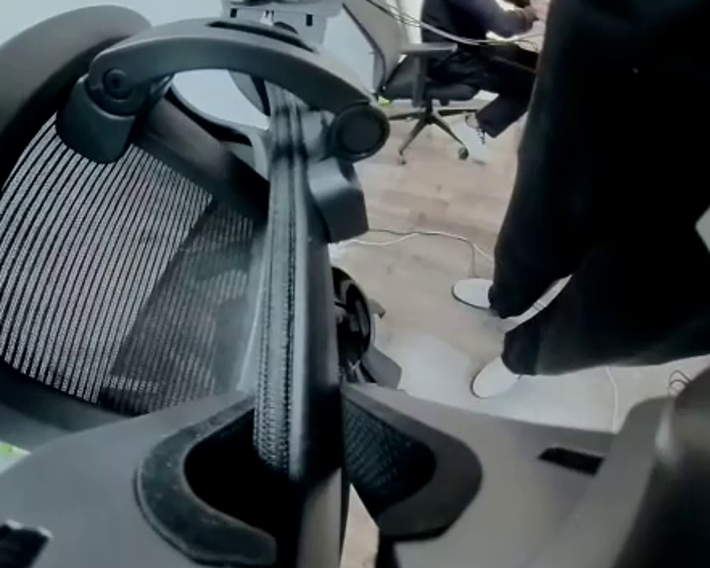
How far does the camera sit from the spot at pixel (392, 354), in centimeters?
Maybe 111.4 centimeters.
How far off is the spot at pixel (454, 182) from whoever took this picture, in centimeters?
It's 139.6 centimeters away.
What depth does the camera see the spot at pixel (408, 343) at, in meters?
About 1.120 meters.
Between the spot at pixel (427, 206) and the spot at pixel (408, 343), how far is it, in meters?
It's about 0.777 meters.
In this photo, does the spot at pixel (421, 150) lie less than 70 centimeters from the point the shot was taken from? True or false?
False.
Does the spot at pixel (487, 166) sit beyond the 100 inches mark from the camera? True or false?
False.
